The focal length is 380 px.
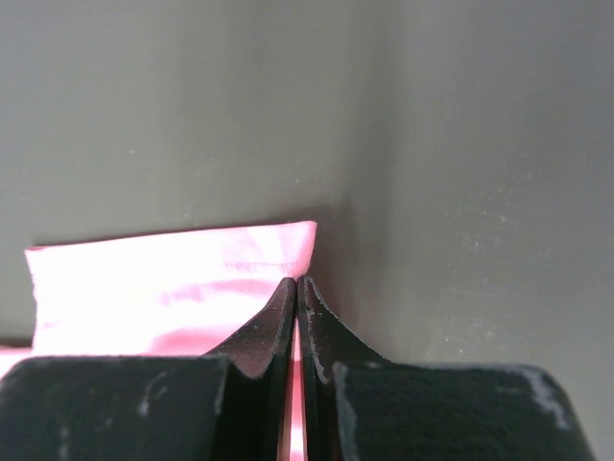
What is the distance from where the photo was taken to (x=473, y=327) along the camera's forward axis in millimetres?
158

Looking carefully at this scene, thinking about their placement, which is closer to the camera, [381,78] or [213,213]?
[381,78]

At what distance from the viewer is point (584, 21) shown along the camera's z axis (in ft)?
0.390

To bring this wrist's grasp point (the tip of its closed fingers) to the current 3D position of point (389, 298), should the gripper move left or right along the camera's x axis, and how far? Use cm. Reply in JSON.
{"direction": "right", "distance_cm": 3.9}

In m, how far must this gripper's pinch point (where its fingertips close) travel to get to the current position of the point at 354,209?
0.038

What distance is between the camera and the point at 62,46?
163 mm

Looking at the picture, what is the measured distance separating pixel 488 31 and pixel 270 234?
0.365 feet

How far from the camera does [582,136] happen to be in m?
0.128

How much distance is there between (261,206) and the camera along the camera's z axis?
16.4 cm

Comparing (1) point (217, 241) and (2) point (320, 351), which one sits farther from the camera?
(1) point (217, 241)

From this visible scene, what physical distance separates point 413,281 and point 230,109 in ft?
0.342

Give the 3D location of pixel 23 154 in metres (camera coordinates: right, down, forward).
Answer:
(-0.142, -0.040, 0.186)

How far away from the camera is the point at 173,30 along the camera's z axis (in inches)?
5.90

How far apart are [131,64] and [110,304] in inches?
4.74

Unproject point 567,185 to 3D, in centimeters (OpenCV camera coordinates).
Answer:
(9.4, -1.7, 13.4)

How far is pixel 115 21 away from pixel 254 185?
8.9 cm

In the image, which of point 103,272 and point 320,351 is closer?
point 320,351

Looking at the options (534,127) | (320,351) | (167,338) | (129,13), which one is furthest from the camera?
(167,338)

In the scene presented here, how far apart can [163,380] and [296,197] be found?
130mm

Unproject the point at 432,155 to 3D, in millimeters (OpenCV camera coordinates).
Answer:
(47, -30, 141)

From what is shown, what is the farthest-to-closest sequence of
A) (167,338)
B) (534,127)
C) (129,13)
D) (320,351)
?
(167,338) > (129,13) > (534,127) > (320,351)

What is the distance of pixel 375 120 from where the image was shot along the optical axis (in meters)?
0.142

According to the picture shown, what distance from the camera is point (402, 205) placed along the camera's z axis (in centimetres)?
15.0

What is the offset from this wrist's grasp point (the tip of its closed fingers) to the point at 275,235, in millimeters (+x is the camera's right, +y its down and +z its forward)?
(-10, -19, 16)

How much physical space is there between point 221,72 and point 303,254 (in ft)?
0.268

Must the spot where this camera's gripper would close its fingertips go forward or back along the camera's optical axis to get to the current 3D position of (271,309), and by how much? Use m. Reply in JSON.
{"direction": "back", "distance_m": 0.043}

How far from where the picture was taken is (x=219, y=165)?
0.535 ft
